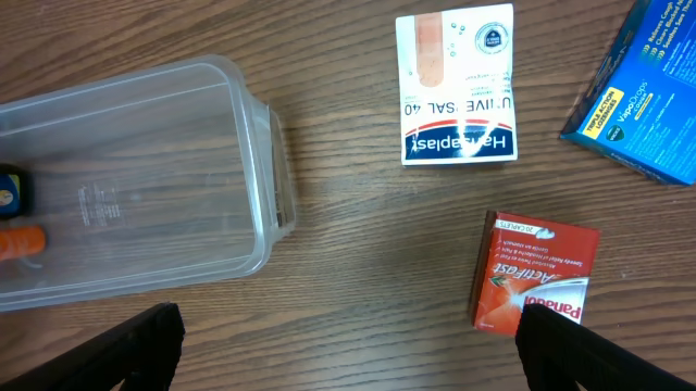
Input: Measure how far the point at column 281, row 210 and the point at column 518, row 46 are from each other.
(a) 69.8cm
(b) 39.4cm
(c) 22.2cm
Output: (c) 22.2cm
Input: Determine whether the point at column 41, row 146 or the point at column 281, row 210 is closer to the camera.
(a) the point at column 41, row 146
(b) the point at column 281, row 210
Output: (b) the point at column 281, row 210
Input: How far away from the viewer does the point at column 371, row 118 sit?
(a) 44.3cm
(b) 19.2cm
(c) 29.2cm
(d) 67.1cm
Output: (c) 29.2cm
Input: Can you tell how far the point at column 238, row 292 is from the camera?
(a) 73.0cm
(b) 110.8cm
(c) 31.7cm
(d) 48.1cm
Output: (c) 31.7cm
